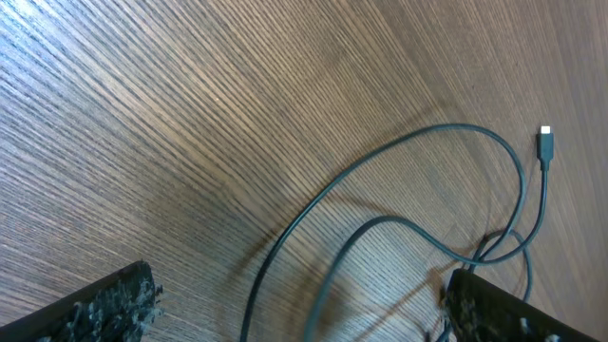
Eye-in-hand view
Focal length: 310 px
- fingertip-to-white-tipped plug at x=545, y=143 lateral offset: 22.3 cm to the right.
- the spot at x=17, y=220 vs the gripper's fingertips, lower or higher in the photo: Higher.
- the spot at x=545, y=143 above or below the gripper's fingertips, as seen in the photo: Above.
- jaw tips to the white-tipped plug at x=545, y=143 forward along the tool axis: 19.4 cm.
